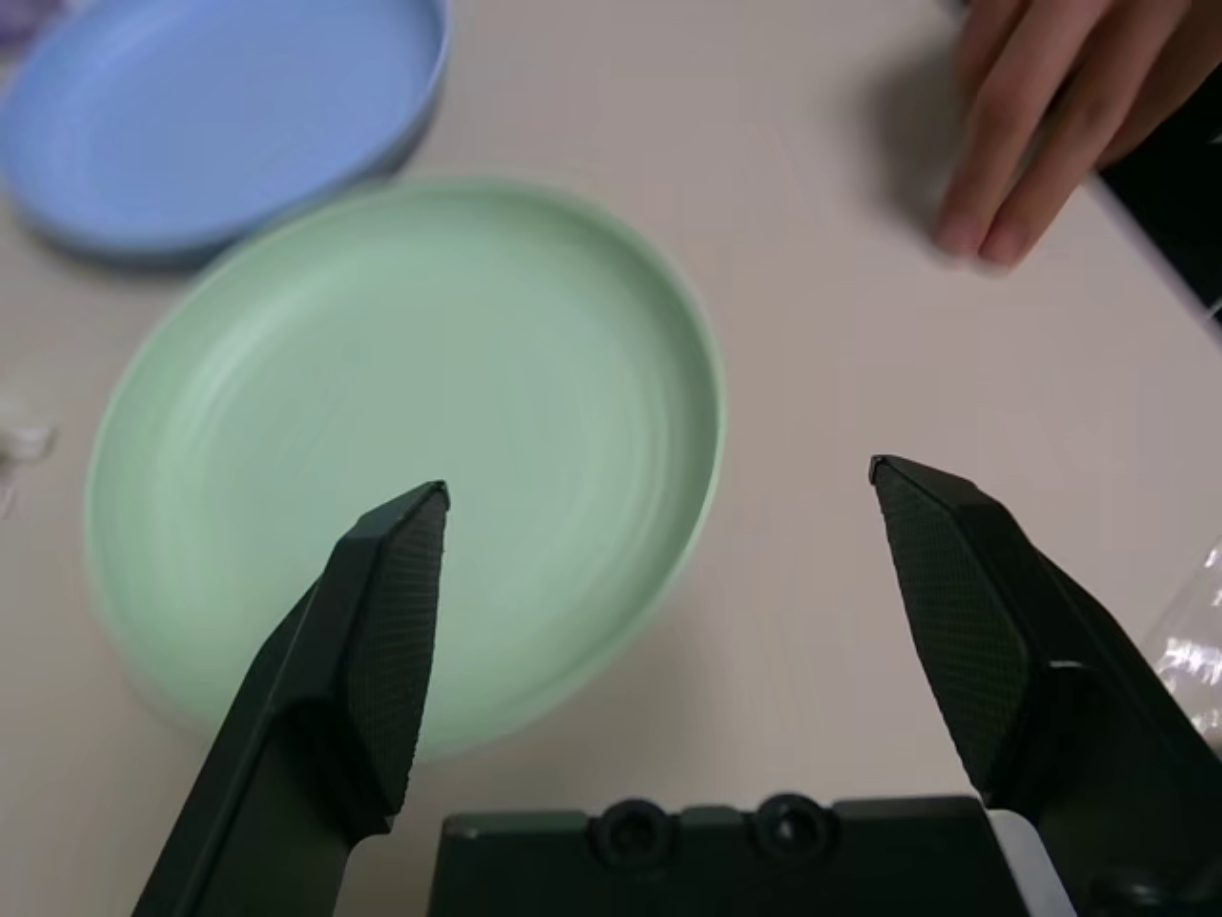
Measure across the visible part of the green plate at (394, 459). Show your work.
True span ≈ 19.6 cm
Endpoints: (105, 422), (710, 500)
Apparent span = sqrt((710 - 105)^2 + (500 - 422)^2) = 610 px
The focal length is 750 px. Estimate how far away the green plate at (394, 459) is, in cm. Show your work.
Distance from the camera = focal length * true span / apparent span = 750 * 19.6 / 610 = 24.1 cm
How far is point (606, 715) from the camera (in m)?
0.203
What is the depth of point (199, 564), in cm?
23.3
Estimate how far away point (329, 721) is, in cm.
7.9
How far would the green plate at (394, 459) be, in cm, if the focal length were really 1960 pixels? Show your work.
Distance from the camera = focal length * true span / apparent span = 1960 * 19.6 / 610 = 63.0 cm
